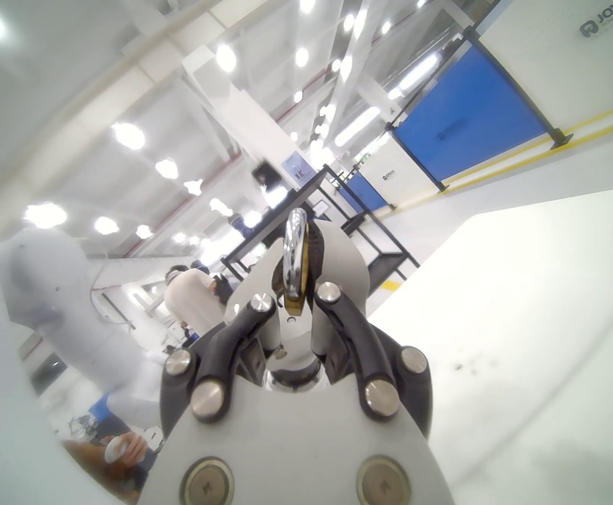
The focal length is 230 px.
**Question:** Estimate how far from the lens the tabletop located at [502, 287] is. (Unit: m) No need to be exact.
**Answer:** Approximately 0.36 m.

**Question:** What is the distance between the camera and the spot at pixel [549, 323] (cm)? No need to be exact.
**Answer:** Maybe 26 cm.

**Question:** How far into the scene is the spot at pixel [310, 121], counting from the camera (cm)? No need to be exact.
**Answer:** I'd say 580 cm.

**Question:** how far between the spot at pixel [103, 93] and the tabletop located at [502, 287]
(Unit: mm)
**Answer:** About 3885 mm, straight-line.

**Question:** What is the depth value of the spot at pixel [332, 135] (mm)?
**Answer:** Approximately 6145 mm.

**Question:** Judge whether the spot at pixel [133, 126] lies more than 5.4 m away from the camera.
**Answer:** No

